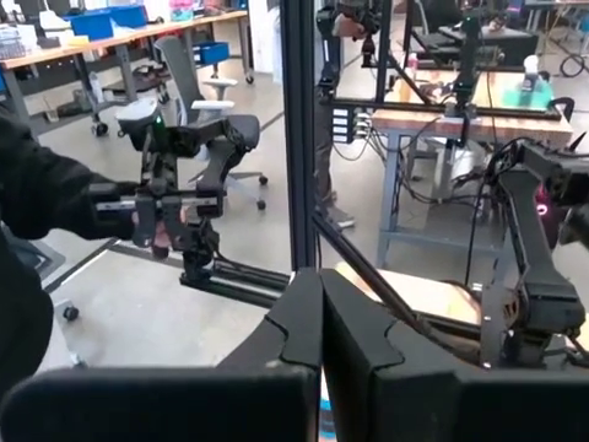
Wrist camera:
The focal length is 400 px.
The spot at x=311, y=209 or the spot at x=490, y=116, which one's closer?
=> the spot at x=311, y=209
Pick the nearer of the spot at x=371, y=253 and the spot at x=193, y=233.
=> the spot at x=193, y=233
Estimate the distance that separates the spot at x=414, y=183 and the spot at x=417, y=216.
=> 64cm
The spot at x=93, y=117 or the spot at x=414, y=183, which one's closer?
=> the spot at x=414, y=183
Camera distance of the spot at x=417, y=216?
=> 217cm
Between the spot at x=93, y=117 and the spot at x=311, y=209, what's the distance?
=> 421cm
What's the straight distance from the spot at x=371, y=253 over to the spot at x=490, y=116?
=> 95cm
